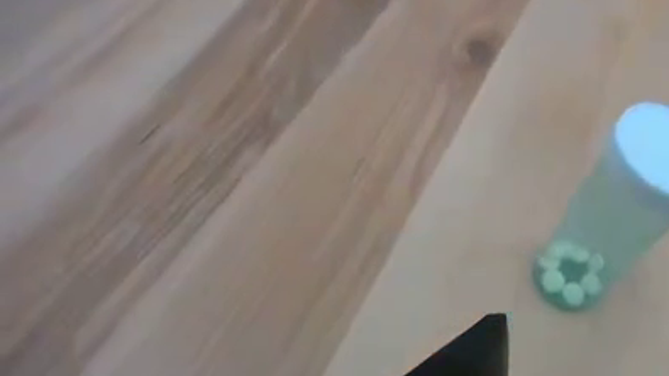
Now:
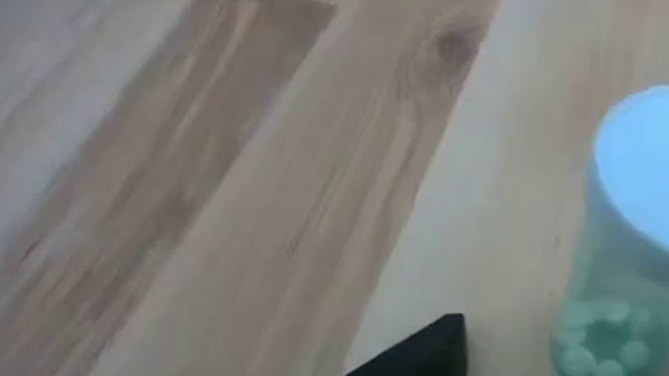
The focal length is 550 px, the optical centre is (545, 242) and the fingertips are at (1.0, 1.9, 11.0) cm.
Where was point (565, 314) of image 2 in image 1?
[547, 247]
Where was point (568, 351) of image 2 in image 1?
[546, 272]
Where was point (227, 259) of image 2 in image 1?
[305, 167]
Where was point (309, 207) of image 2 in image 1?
[367, 142]
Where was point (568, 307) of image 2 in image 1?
[550, 243]
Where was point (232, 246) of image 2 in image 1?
[309, 158]
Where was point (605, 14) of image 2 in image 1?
[591, 51]
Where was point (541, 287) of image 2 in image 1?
[531, 232]
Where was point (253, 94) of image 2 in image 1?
[324, 50]
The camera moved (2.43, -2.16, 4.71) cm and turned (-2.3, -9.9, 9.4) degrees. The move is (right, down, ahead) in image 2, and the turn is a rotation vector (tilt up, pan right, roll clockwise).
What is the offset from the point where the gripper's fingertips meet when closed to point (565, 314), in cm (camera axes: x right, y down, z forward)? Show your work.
In image 1: (547, 247)
Lens distortion: small
Corrected for the turn = (547, 247) rotated by (2.3, 9.9, -9.4) degrees = (642, 217)
Shift in y = 217 - 314 = -97 px
Pixels from centre = 217 - 242 = -25 px
Depth = (focal length * move down - pixels from centre * move ahead) / shift = (550 * (-2.16) - (-25) * 4.71) / (-97) = (-1188 - (-117.75)) / (-97) = -1070.25 / (-97) = 11.0 cm
Right of the camera = (x - centre x) * depth / focal length = (565 - 545) * 11.0 / 550 = 0.4 cm
Down from the camera = (y - centre y) * depth / focal length = (314 - 242) * 11.0 / 550 = 1.4 cm
From the fingertips = (right, down, depth) - fingertips = (0.4, 1.4, 11.0) - (1.0, 1.9, 11.0) = (-0.6, -0.5, 0.0) cm
Between the fingers? yes
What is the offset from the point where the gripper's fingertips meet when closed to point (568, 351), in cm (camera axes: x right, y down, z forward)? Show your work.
In image 1: (546, 272)
Lens distortion: small
Corrected for the turn = (546, 272) rotated by (2.3, 9.9, -9.4) degrees = (645, 242)
Shift in y = 242 - 351 = -109 px
Pixels from centre = 242 - 242 = 0 px
Depth = (focal length * move down - pixels from centre * move ahead) / shift = (550 * (-2.16) - 0 * 4.71) / (-109) = (-1188 - 0) / (-109) = -1188 / (-109) = 10.9 cm
Right of the camera = (x - centre x) * depth / focal length = (568 - 545) * 10.9 / 550 = 0.5 cm
Down from the camera = (y - centre y) * depth / focal length = (351 - 242) * 10.9 / 550 = 2.2 cm
From the fingertips = (right, down, depth) - fingertips = (0.5, 2.2, 10.9) - (1.0, 1.9, 11.0) = (-0.5, 0.3, -0.1) cm
Between the fingers? yes
